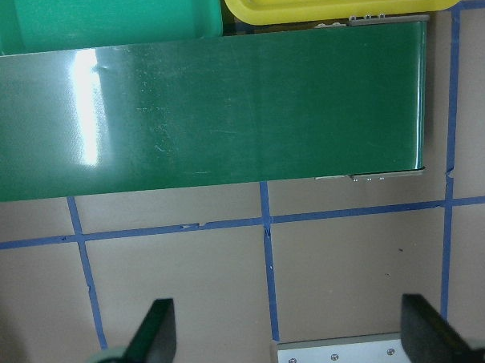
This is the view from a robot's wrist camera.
the green tray at (x=313, y=102) along-axis offset from fingertips (cm): 23.2
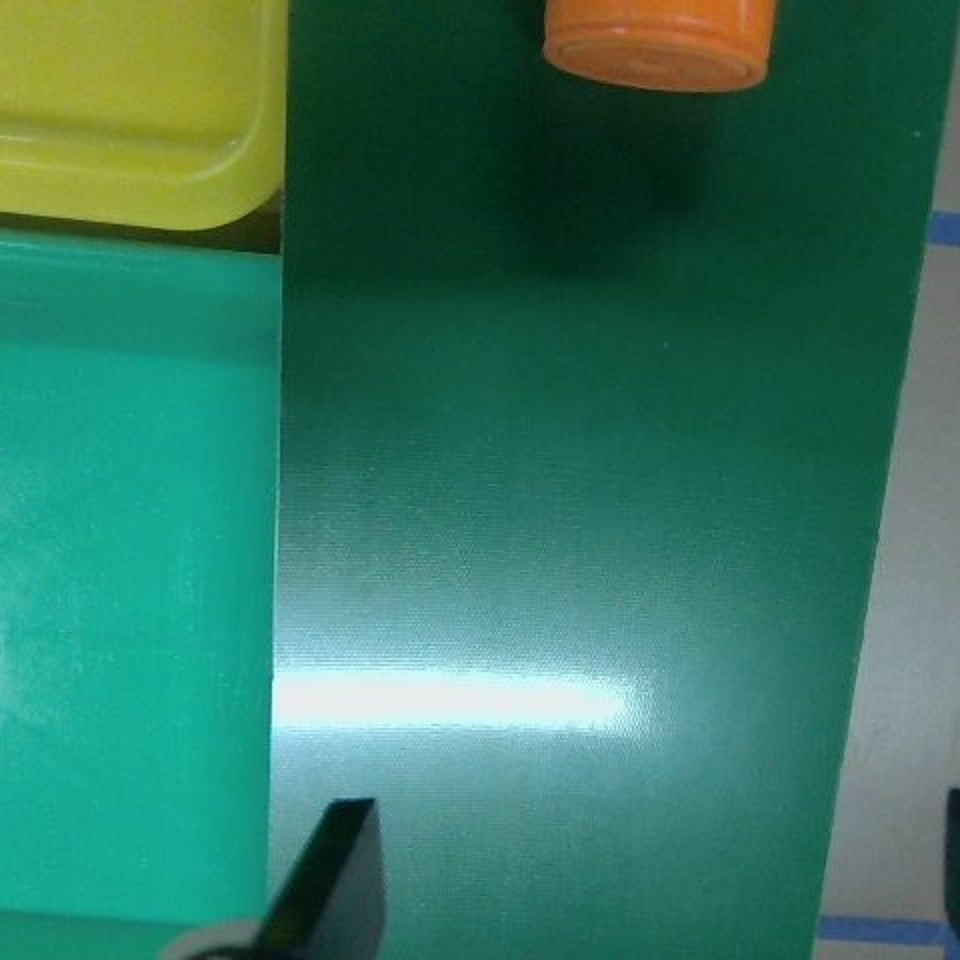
the yellow tray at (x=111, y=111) along-axis offset from fingertips (cm): 12.8
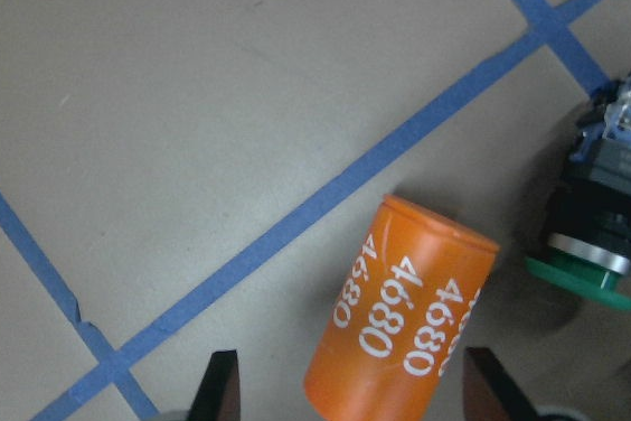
the printed orange cylinder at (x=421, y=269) along-axis offset from fingertips (cm): 1.7
